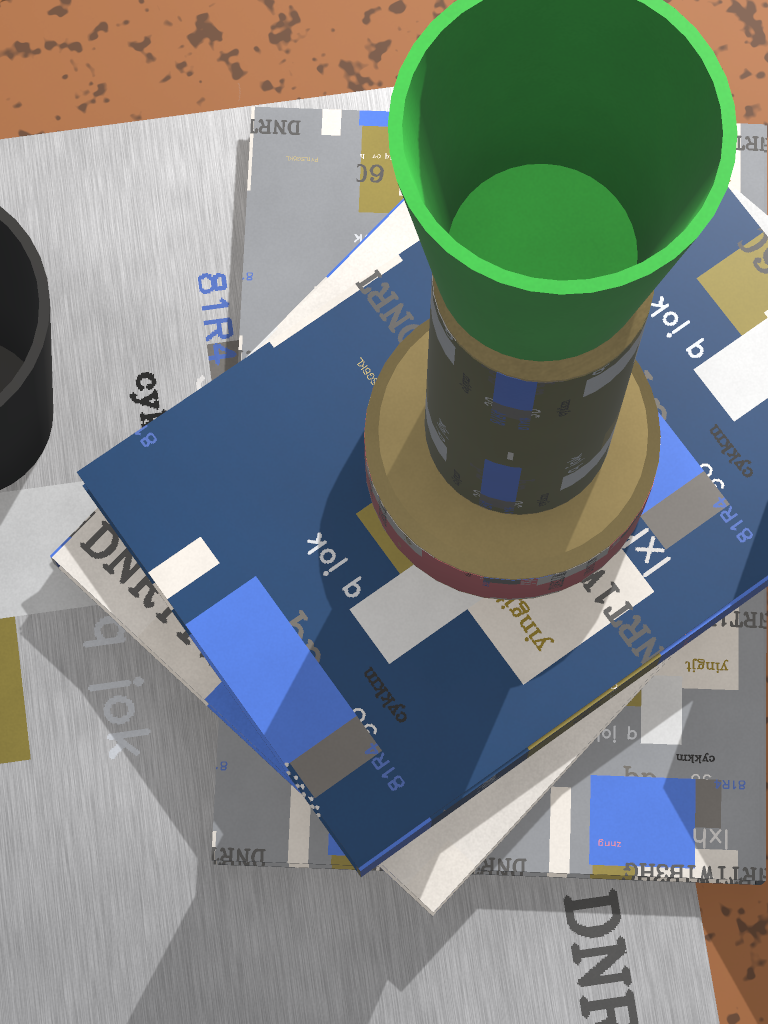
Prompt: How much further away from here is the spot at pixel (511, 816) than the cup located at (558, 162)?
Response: Approx. 6.0 inches

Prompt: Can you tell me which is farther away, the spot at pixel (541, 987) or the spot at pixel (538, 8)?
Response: The spot at pixel (541, 987)

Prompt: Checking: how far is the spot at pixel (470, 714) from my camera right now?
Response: Approx. 30.5 inches

